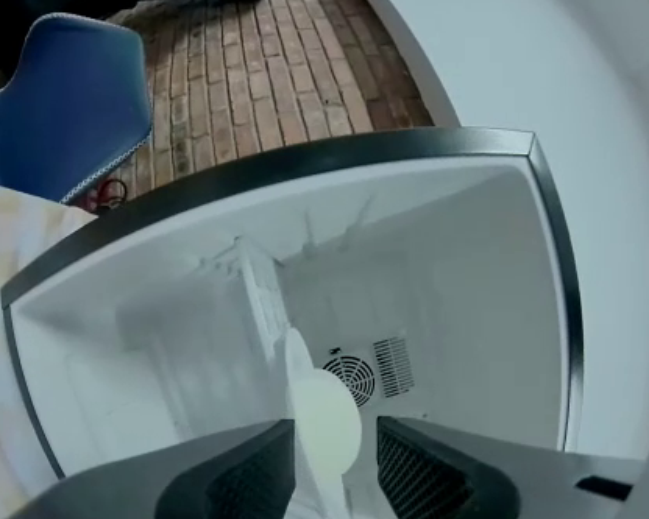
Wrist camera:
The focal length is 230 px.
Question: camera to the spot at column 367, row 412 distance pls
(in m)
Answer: Maybe 0.286 m.

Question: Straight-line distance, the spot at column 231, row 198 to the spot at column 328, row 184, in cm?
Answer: About 5.1 cm.

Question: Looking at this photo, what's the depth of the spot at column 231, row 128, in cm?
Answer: Roughly 58.2 cm from the viewpoint.

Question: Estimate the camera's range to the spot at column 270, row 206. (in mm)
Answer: It's 132 mm away.

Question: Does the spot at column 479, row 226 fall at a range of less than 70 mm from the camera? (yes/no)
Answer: No.

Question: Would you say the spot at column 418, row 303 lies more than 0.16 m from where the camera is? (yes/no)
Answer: Yes.

